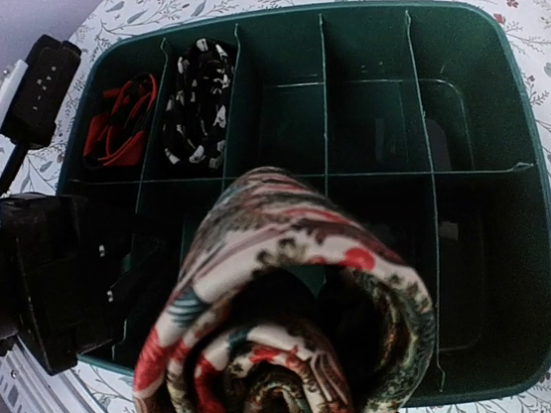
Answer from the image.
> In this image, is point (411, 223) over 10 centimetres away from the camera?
Yep.
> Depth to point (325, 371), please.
6.0 centimetres.
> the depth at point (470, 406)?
18.6 centimetres.
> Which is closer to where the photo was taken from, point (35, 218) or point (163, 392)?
Point (163, 392).
